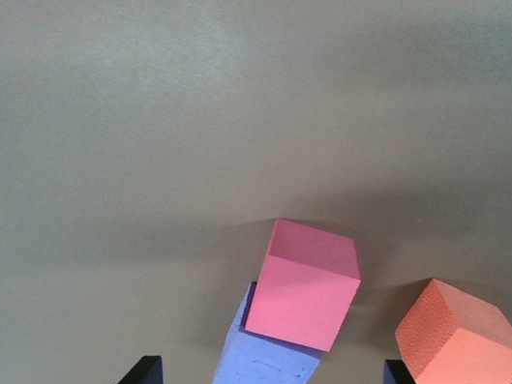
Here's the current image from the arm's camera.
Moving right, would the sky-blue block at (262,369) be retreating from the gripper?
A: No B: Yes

A: No

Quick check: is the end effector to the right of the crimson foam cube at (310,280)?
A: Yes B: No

B: No

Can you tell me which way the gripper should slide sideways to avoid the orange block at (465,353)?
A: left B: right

A: left

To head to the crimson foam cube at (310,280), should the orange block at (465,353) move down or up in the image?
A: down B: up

B: up

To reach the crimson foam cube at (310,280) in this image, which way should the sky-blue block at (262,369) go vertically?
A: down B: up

B: up

